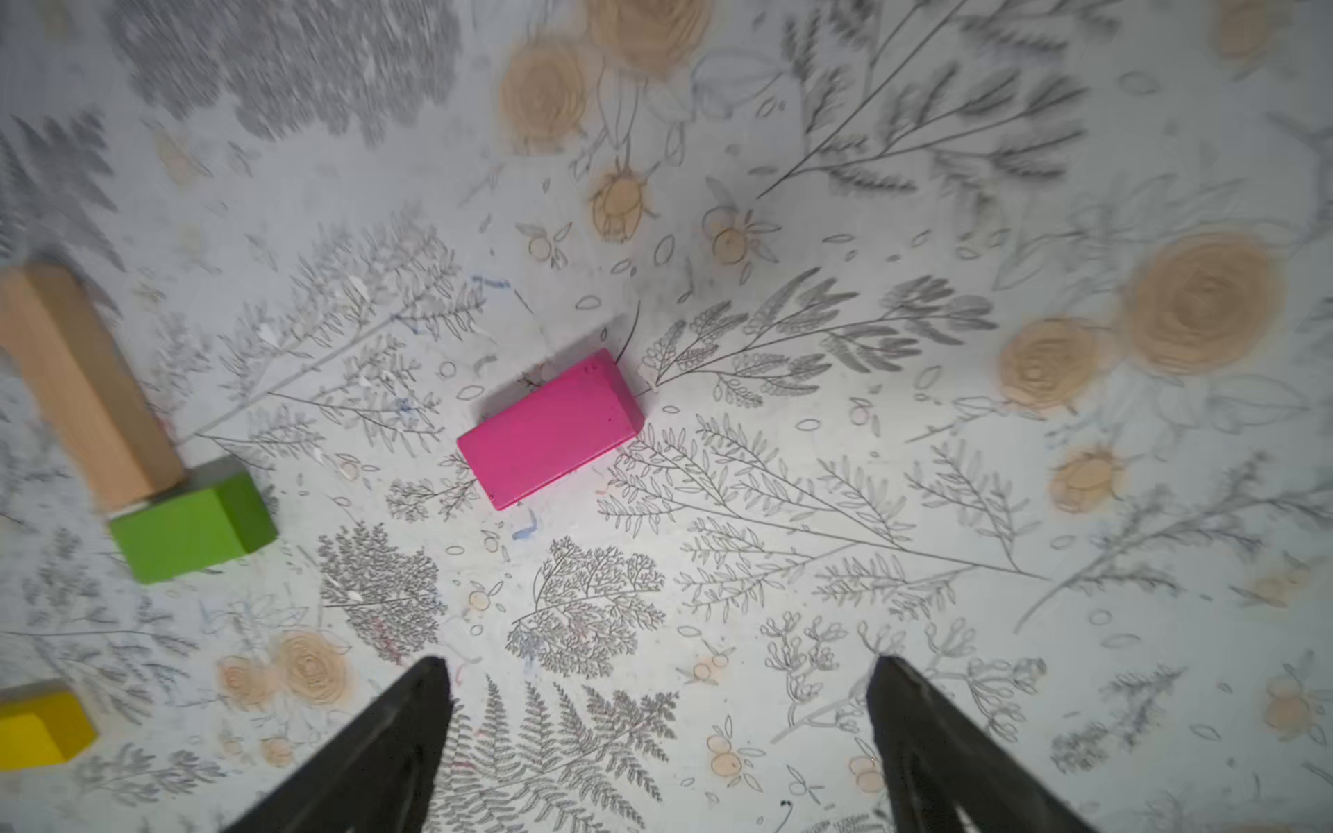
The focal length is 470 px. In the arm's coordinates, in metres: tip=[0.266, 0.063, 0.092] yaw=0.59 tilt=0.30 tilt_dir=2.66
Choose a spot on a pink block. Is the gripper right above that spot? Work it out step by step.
Pink block: at (551, 429)
Spot straight below the gripper: (695, 517)
Offset right in the image ~ -0.048 m
Offset up in the image ~ 0.033 m
Image right, in the arm's axes = (cos(yaw), sin(yaw)) = (cos(0.59), sin(0.59)) = (0.831, 0.556)
Image up, in the arm's axes = (-sin(yaw), cos(yaw)) = (-0.556, 0.831)
Move = offset right * image right + offset up * image up = -0.048 * (0.831, 0.556) + 0.033 * (-0.556, 0.831) = (-0.058, 0.001) m
New position = tip + move = (0.266, 0.063) + (-0.058, 0.001) = (0.208, 0.064) m
Distance to move = sqrt((-0.058)**2 + 0.001**2) = 0.058 m
Lined up (within 0.02 m)? 0.058 >= 0.02, so no
